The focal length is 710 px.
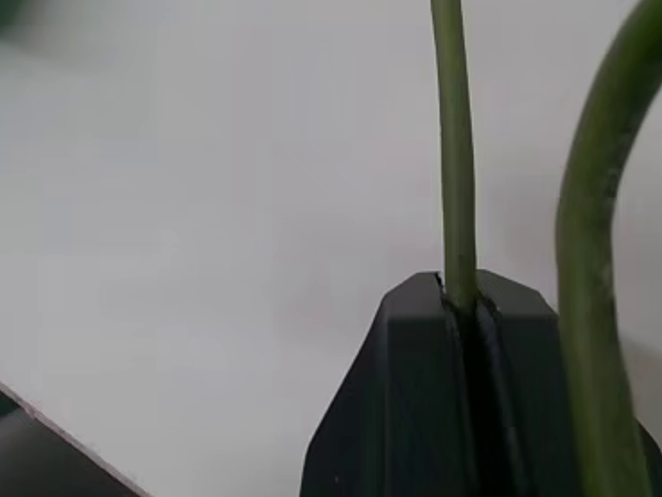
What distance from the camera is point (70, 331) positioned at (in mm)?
151

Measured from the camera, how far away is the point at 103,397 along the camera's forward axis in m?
0.144

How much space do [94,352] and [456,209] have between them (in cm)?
9.2

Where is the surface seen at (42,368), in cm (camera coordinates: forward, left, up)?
(14.9, 5.9, -2.4)

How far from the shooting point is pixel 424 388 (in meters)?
0.066

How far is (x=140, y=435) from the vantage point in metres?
0.142

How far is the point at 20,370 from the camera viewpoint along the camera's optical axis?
15.2 centimetres

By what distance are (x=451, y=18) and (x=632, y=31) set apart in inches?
1.22

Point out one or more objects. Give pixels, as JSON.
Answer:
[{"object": "wire", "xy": [447, 67]}]

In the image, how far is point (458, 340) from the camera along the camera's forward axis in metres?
0.073

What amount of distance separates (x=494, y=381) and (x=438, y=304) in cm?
1.2

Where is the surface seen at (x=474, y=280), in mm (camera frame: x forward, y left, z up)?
(83, -17, -4)

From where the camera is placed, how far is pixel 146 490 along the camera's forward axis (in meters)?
0.142

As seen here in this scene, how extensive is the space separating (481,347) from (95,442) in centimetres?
10.0

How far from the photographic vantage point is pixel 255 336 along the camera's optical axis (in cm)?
14.0
